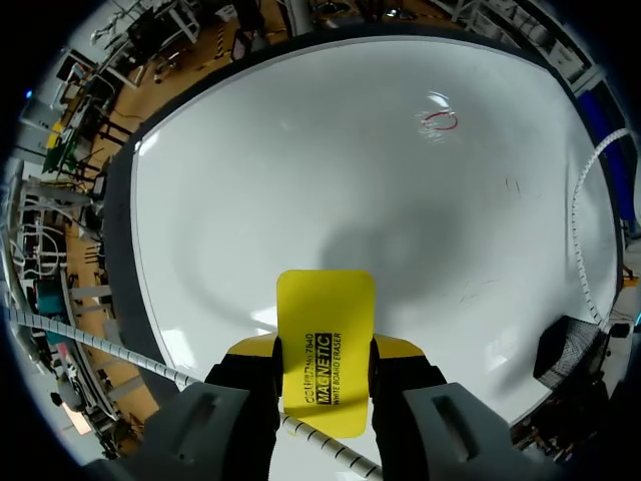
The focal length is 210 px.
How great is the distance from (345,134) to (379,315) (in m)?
0.155

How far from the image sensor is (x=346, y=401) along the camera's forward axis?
0.083 meters

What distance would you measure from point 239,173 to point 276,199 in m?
0.048

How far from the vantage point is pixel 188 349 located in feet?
0.586

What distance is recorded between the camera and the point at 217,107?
185 mm

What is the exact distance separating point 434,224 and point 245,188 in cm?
16.4

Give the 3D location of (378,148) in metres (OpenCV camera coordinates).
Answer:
(0.045, -0.082, 0.163)

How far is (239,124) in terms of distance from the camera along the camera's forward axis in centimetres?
18.0

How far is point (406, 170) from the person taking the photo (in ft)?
0.524

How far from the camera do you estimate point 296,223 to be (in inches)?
6.64

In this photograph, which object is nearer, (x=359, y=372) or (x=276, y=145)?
(x=359, y=372)

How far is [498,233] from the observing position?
0.483 feet

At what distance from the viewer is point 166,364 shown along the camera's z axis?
0.182 m

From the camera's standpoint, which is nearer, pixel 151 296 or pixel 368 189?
pixel 368 189

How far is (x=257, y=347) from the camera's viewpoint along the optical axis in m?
0.081

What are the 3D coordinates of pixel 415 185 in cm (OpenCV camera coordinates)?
(7.4, -4.9, 15.9)

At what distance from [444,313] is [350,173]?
14.1cm

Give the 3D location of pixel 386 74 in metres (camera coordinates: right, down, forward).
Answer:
(0.065, -0.182, 0.164)

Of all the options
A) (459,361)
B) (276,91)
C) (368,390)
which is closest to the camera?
(368,390)

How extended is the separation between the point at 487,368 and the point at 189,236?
33.4cm

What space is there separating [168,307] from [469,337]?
0.311 m

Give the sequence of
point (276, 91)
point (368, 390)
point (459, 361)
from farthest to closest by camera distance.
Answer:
point (276, 91), point (459, 361), point (368, 390)
